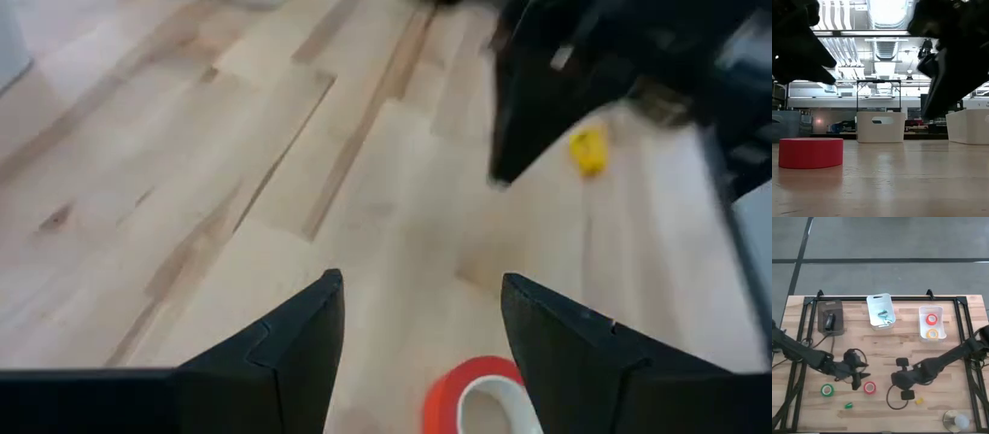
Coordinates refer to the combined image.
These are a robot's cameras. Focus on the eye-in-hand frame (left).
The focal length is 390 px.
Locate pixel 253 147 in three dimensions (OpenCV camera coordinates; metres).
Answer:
(-0.092, -0.050, 0.264)

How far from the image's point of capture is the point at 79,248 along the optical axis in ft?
0.658

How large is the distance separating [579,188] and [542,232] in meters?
0.068

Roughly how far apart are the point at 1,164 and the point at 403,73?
0.283m

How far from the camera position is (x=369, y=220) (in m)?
0.255

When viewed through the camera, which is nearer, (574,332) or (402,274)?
(574,332)

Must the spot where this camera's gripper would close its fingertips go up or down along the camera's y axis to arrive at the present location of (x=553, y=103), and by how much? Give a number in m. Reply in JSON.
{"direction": "up", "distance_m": 0.079}

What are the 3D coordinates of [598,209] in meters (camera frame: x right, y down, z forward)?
(0.168, -0.009, 0.313)

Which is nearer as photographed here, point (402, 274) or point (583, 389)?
point (583, 389)

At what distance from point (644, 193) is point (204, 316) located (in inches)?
13.97

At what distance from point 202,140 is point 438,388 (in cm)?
21.1

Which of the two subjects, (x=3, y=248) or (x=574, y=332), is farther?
(x=3, y=248)

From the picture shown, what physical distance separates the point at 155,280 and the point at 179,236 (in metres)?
0.028

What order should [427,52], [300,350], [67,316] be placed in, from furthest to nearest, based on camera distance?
[427,52] > [67,316] > [300,350]

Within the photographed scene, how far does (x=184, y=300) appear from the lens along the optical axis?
19.9cm

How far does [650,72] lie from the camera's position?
18.6 cm

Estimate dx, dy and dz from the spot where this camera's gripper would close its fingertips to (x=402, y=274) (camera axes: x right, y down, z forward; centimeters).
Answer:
(-0.2, 1.4, 12.9)

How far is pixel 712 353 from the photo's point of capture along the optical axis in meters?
0.260

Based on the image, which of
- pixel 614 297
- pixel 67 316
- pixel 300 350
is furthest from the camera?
pixel 614 297

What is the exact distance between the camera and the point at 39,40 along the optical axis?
0.885 feet

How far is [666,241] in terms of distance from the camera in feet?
1.020

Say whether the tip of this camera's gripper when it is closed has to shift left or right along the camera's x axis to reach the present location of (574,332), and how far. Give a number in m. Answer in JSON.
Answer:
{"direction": "right", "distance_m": 0.024}

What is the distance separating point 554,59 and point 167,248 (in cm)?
22.2

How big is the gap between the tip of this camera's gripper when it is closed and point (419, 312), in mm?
123

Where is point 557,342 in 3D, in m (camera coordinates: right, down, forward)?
(0.033, 0.024, 0.077)

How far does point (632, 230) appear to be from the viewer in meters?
0.309

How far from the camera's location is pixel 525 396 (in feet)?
0.625
